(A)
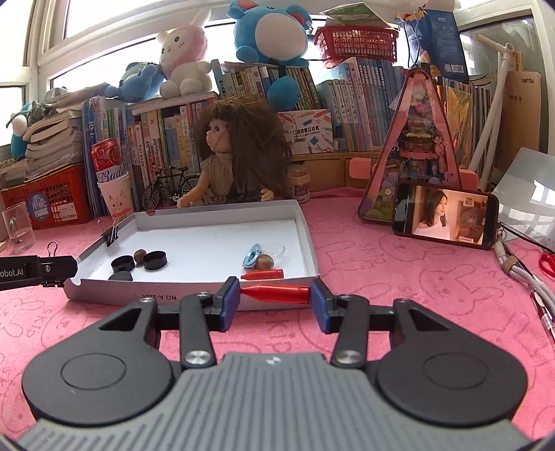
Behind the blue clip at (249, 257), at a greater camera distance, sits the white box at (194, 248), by five centimetres.
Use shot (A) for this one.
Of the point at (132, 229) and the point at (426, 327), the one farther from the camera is the point at (132, 229).
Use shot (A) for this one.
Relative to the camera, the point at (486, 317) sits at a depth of seventeen centimetres.
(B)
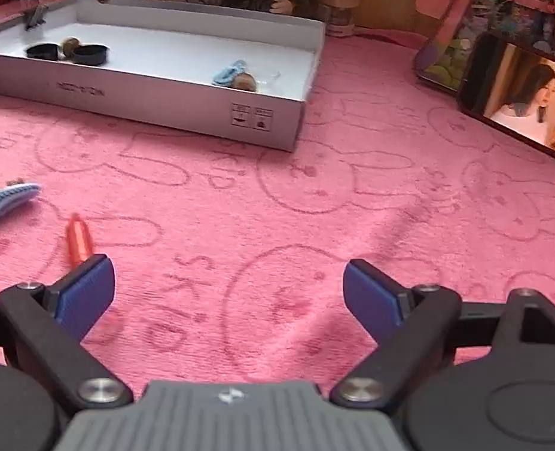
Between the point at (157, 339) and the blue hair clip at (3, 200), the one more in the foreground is the point at (157, 339).
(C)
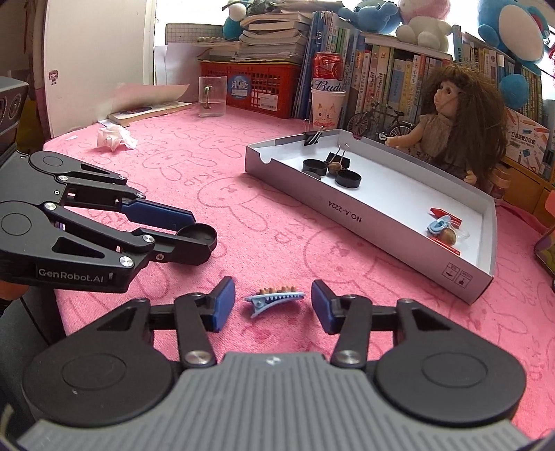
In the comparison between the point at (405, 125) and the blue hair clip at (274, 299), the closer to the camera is the blue hair clip at (274, 299).
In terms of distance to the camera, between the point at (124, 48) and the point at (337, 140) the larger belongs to the point at (124, 48).
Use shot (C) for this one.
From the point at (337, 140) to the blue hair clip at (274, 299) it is thirty-seven centimetres.
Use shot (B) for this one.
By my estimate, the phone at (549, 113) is thirty-three centimetres from the camera.
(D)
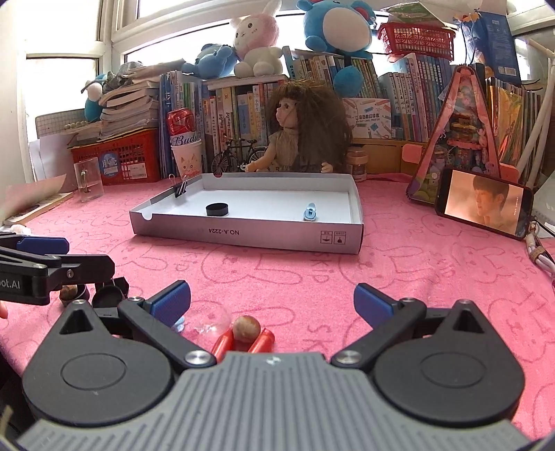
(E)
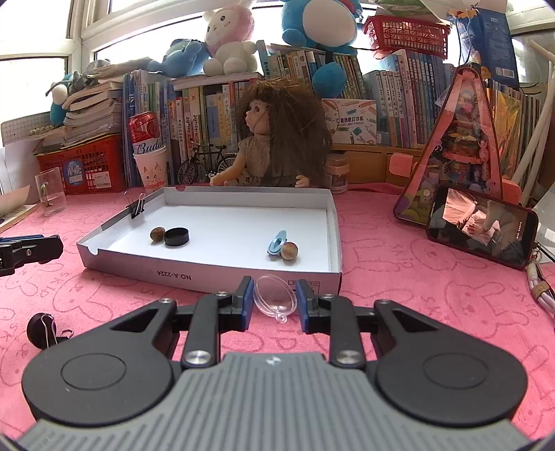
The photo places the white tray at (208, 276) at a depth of twenty-two centimetres.
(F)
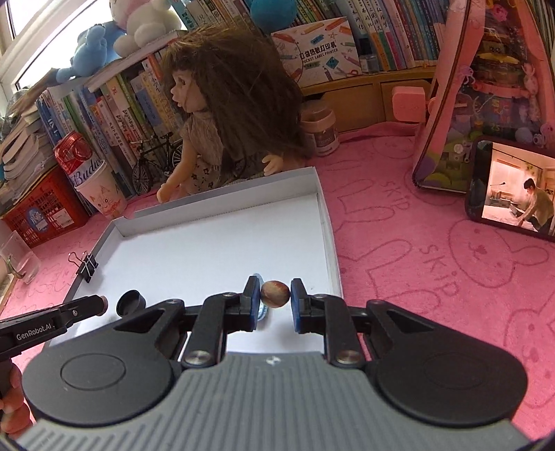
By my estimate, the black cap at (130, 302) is twenty-two centimetres from the camera.
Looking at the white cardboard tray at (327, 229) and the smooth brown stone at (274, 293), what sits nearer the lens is the smooth brown stone.
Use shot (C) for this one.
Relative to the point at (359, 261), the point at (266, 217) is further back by four centimetres.
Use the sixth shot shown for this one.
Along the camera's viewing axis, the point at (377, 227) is twenty-three centimetres out.
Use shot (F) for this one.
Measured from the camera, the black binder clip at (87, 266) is twenty-seven centimetres away.
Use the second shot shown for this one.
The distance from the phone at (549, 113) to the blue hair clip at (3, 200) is forty centimetres.
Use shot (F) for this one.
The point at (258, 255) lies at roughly twenty-four centimetres from the camera.
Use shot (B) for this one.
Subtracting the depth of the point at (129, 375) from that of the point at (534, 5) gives eighteen centimetres.
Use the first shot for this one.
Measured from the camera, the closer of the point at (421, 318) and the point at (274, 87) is the point at (421, 318).
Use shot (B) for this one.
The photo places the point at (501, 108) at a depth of thirty-five centimetres.
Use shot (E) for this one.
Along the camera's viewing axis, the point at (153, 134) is forty-nine centimetres out.
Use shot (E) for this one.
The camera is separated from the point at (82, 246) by twenty-four centimetres.
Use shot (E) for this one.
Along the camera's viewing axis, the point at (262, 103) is forty-one centimetres out.
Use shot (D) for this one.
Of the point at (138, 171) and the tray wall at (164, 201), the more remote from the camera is the point at (138, 171).
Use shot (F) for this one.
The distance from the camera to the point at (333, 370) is five centimetres.
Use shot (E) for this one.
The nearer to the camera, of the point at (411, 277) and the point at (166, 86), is the point at (411, 277).
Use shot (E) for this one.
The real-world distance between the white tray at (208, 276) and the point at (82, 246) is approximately seventeen centimetres.
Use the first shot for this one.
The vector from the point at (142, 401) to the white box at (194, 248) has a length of thirty-three centimetres.
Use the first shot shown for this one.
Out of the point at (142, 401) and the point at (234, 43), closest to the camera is the point at (142, 401).
